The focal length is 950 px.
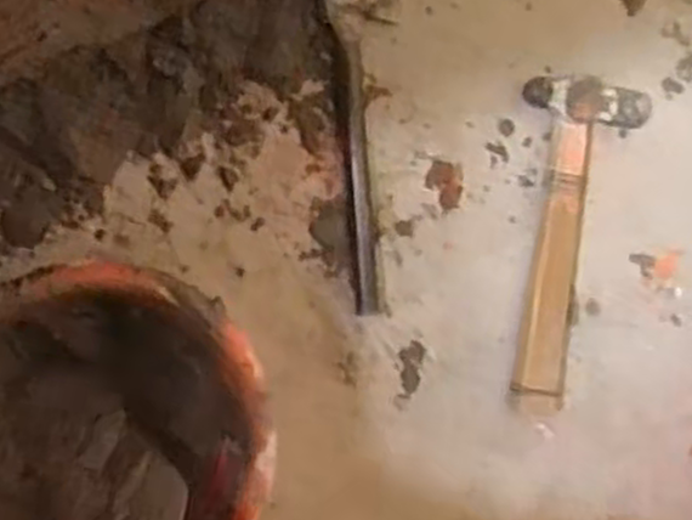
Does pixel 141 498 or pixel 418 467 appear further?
pixel 418 467

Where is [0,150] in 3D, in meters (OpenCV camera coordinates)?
(-0.265, -0.084, 0.708)

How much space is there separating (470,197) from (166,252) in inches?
10.34

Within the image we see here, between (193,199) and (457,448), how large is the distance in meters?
0.320

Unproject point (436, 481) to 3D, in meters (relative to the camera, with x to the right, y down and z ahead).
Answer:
(0.079, 0.195, 0.847)

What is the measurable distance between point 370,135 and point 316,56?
0.262 ft

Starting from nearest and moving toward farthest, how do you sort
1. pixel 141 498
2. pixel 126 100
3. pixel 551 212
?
pixel 141 498 < pixel 126 100 < pixel 551 212

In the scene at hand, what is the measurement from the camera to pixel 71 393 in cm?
69.1

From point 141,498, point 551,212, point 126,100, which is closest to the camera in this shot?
point 141,498

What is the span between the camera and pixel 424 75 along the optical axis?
2.622 feet

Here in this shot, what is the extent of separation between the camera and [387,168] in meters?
0.800

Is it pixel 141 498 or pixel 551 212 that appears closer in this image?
pixel 141 498

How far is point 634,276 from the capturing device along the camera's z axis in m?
0.865

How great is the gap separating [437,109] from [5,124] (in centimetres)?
35.3

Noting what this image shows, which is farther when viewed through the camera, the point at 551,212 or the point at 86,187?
the point at 551,212

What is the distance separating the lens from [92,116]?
723 mm

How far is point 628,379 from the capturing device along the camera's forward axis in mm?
876

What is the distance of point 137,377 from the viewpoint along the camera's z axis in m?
0.707

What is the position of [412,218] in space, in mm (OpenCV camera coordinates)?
(56, -36, 811)

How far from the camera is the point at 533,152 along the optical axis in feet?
2.695

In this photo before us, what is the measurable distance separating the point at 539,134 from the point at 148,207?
1.106ft

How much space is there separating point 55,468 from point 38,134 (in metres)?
0.251

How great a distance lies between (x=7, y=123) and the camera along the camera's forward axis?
2.307 ft
